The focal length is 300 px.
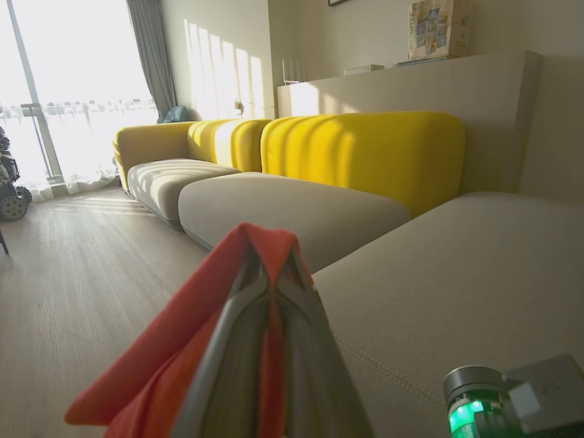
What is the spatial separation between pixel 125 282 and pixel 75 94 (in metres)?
2.836

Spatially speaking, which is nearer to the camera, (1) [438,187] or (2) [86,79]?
(1) [438,187]

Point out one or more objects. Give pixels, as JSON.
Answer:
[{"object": "red cloth", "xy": [166, 347]}]

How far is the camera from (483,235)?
81.9cm

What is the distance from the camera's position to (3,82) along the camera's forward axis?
2678mm

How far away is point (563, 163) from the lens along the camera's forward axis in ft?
4.194

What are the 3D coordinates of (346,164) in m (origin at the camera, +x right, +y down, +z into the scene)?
(0.262, -0.266, 1.452)

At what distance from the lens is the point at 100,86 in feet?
10.469

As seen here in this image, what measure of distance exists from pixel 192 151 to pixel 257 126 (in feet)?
3.432

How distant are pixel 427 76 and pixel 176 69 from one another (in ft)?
10.342

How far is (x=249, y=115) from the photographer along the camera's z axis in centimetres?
257.3

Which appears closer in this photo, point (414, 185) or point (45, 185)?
point (414, 185)

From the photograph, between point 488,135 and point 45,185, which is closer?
point 488,135

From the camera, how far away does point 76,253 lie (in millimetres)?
1746

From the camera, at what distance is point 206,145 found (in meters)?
2.556

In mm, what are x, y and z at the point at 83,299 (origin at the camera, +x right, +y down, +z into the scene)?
(-933, 362, 1286)

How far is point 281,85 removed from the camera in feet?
7.496

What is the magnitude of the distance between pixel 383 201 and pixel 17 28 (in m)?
3.860
